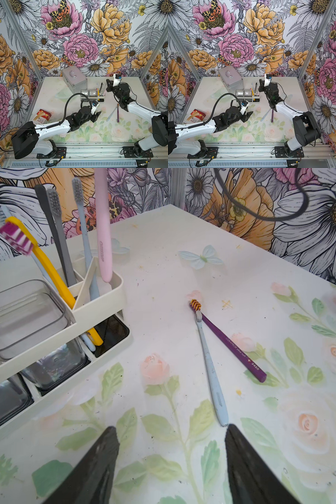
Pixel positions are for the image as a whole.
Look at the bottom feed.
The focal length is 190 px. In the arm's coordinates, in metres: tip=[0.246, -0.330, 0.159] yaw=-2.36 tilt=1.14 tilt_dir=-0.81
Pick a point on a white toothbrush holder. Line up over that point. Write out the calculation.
White toothbrush holder: at (100, 304)
Spot straight below the gripper: (165, 466)
Error right in the image ≈ -0.082 m
Error up in the image ≈ 0.139 m
Image right, in the arm's axes = (cos(yaw), sin(yaw)) = (cos(-2.36), sin(-2.36)) = (-0.710, -0.704)
Image up, in the arm's axes = (-sin(yaw), cos(yaw)) = (0.704, -0.710)
Move = error right × image right + error up × image up = -0.082 × (-0.710, -0.704) + 0.139 × (0.704, -0.710) = (0.156, -0.041) m
Target = tip + move = (0.246, -0.330) + (0.156, -0.041) = (0.402, -0.371) m
Distance to move = √(0.156² + (-0.041)²) = 0.161 m
Lined up already (within 0.02 m)? 0.161 ≥ 0.02, so no
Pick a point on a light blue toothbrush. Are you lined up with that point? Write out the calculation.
Light blue toothbrush: at (211, 371)
Spot straight below the gripper: (165, 466)
Error right in the image ≈ 0.067 m
Error up in the image ≈ 0.113 m
Image right, in the arm's axes = (cos(yaw), sin(yaw)) = (cos(-2.36), sin(-2.36)) = (-0.710, -0.704)
Image up, in the arm's axes = (-sin(yaw), cos(yaw)) = (0.704, -0.710)
Move = error right × image right + error up × image up = 0.067 × (-0.710, -0.704) + 0.113 × (0.704, -0.710) = (0.032, -0.127) m
Target = tip + move = (0.246, -0.330) + (0.032, -0.127) = (0.278, -0.457) m
Distance to move = √(0.032² + (-0.127)²) = 0.131 m
Lined up (within 0.02 m)? 0.131 ≥ 0.02, so no
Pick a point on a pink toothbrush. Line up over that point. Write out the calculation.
Pink toothbrush: at (103, 226)
Spot straight below the gripper: (165, 466)
Error right in the image ≈ -0.067 m
Error up in the image ≈ 0.164 m
Image right, in the arm's axes = (cos(yaw), sin(yaw)) = (cos(-2.36), sin(-2.36)) = (-0.710, -0.704)
Image up, in the arm's axes = (-sin(yaw), cos(yaw)) = (0.704, -0.710)
Move = error right × image right + error up × image up = -0.067 × (-0.710, -0.704) + 0.164 × (0.704, -0.710) = (0.163, -0.069) m
Target = tip + move = (0.246, -0.330) + (0.163, -0.069) = (0.409, -0.399) m
Distance to move = √(0.163² + (-0.069)²) = 0.177 m
Lined up already (within 0.02 m)? 0.177 ≥ 0.02, so no
